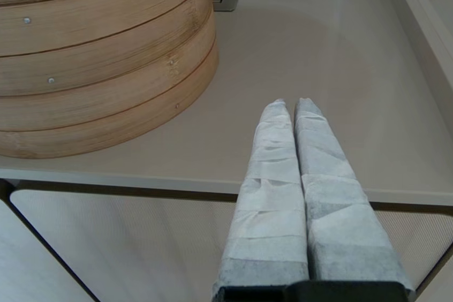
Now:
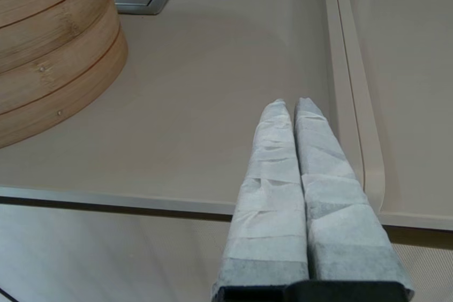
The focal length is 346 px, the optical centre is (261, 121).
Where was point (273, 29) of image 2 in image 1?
[351, 25]
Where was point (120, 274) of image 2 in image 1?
[217, 265]
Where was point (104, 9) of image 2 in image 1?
[211, 5]
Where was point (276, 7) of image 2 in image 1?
[347, 4]
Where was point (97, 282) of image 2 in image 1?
[188, 274]
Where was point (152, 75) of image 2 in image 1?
[248, 69]
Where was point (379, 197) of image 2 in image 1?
out of view
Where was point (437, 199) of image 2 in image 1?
out of view
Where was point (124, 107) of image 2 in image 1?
[232, 100]
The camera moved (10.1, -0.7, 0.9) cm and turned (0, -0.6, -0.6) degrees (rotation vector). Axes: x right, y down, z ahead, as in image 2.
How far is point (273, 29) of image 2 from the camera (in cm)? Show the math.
Match in image 1: (351, 25)
Lens distortion: small
With the camera's turn undone = (351, 25) rotated by (0, 0.6, 0.6) degrees = (356, 26)
Parallax in x = 356 - 273 = 83 px
Pixels from centre = 356 - 261 = 95 px
Depth = (focal length × move right - pixels from centre × move ahead) / parallax = (346 × 10.1 - 95 × 0.9) / 83 = (3494.6 - 85.5) / 83 = 3409.1 / 83 = 41.1 cm
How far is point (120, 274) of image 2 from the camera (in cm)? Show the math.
Match in image 1: (217, 265)
Lens distortion: small
With the camera's turn undone = (217, 265) rotated by (0, 0.6, 0.6) degrees = (219, 264)
Parallax in x = 219 - 120 = 99 px
Pixels from centre = 219 - 261 = -42 px
Depth = (focal length × move right - pixels from centre × move ahead) / parallax = (346 × 10.1 - (-42) × 0.9) / 99 = (3494.6 - (-37.8)) / 99 = 3532.4 / 99 = 35.7 cm
